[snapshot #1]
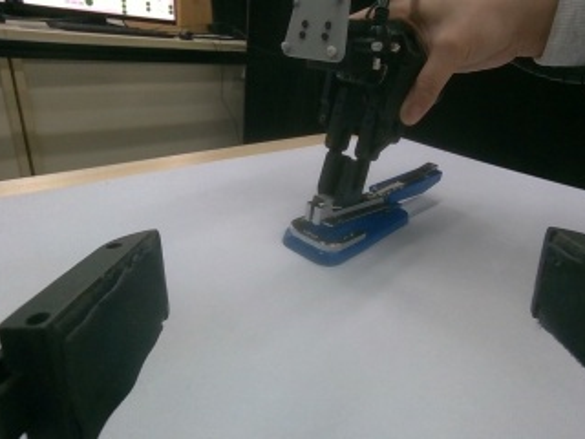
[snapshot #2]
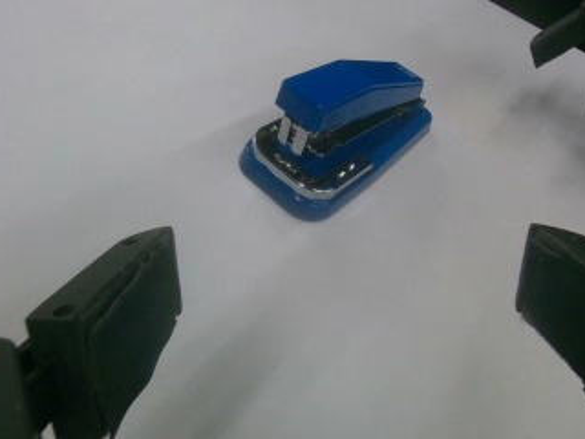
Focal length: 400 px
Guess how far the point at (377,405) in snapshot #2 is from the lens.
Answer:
14.8 cm
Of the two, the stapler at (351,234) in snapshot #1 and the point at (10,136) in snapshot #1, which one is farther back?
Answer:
the point at (10,136) in snapshot #1
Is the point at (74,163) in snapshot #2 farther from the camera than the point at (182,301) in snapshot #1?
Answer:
no
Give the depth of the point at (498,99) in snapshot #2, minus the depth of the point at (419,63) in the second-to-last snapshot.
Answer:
4.9 cm
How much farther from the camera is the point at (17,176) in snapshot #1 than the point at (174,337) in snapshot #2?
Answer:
124.4 cm
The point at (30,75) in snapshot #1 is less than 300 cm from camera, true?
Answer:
yes
